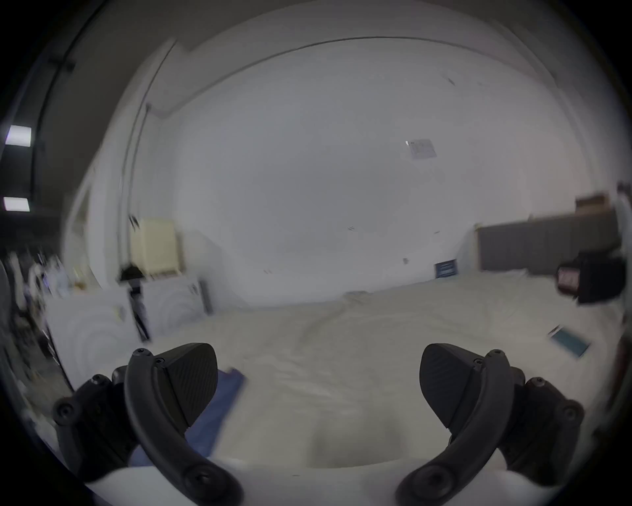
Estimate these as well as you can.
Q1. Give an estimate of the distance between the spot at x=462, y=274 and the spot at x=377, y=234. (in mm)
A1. ~671mm

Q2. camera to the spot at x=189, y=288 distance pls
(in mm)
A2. ~1201mm

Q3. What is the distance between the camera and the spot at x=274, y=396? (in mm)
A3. ~358mm

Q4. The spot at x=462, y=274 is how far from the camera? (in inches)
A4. ~40.0in

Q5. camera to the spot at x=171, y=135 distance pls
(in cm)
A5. ~158.6cm

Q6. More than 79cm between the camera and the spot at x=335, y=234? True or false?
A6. True

